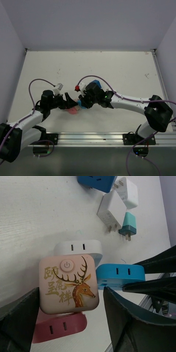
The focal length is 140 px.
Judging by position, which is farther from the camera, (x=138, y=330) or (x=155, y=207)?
(x=155, y=207)

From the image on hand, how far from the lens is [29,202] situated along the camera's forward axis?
0.178 metres

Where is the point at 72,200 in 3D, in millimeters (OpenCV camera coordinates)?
(-26, -104, 233)

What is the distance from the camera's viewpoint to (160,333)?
0.154ft

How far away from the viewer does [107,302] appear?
12.7 centimetres

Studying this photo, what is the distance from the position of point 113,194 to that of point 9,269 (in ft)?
0.759

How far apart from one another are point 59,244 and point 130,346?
113 mm

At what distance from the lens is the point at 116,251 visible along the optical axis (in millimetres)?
322

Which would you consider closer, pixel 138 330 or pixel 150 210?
pixel 138 330

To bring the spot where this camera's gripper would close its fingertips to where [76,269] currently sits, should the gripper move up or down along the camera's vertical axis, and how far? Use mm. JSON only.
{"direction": "up", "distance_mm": 20}

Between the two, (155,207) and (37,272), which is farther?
(155,207)

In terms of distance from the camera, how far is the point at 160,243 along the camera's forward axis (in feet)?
1.838

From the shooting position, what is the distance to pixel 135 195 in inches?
13.44

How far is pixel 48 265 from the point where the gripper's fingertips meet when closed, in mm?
35

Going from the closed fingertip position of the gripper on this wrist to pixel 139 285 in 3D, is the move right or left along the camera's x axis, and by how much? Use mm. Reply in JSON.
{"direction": "right", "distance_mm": 72}

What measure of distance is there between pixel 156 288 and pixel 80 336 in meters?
0.144

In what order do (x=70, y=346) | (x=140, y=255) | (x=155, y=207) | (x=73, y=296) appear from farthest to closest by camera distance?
1. (x=155, y=207)
2. (x=140, y=255)
3. (x=70, y=346)
4. (x=73, y=296)

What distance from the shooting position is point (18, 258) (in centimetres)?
16.3

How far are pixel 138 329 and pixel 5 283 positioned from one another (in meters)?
0.142

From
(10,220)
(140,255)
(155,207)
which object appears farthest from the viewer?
(155,207)

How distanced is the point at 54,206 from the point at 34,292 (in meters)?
0.135

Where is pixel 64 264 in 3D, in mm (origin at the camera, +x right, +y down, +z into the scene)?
(-22, 1, 136)

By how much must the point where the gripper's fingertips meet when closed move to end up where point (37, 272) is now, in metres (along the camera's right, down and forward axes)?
(-0.048, -0.015, 0.033)

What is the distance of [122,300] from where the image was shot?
10.5 centimetres

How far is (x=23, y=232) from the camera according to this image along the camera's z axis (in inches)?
6.66

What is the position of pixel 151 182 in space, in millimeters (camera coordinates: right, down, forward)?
(232, -298, 533)
